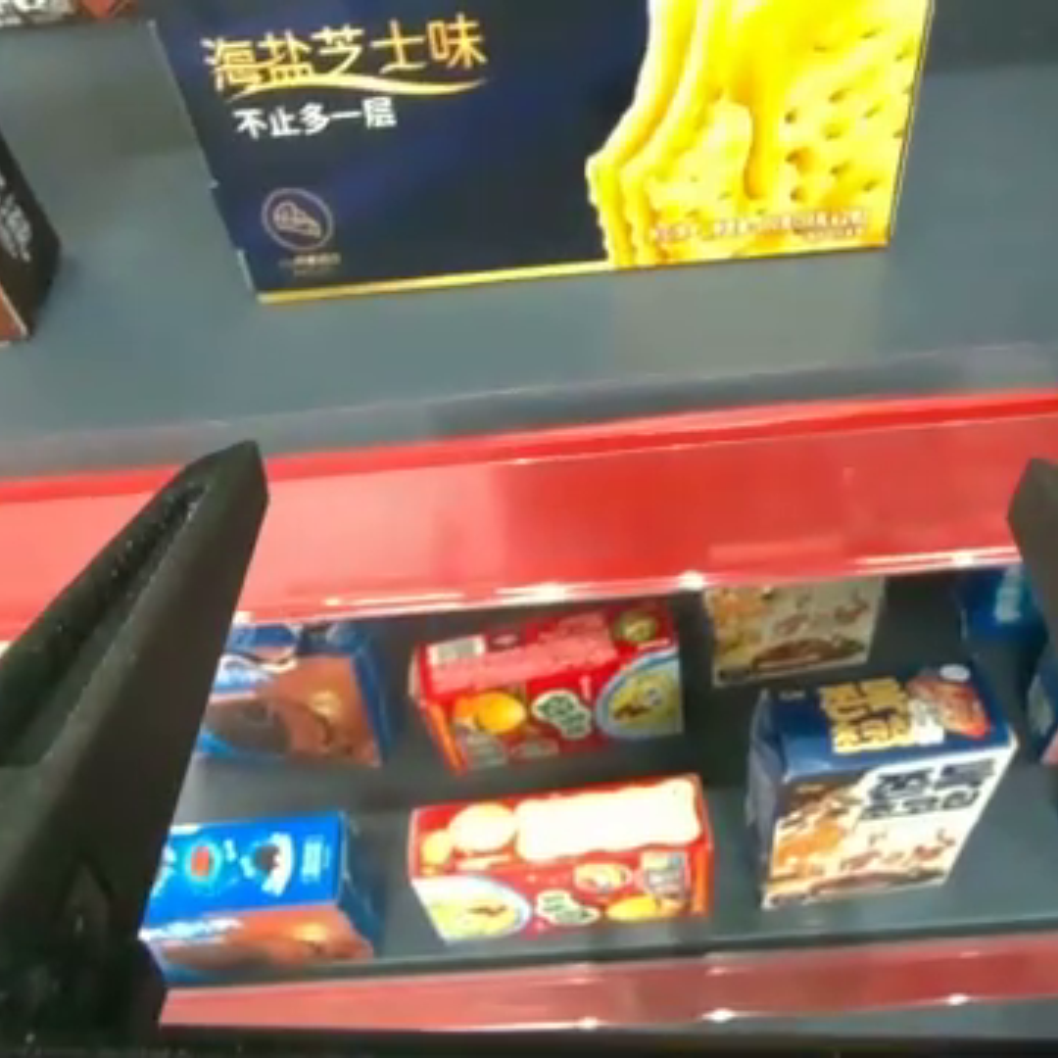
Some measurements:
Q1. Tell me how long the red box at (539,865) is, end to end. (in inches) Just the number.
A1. 5.6

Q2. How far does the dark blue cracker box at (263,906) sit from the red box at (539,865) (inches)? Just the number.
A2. 5.3

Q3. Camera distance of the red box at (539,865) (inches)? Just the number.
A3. 18.1

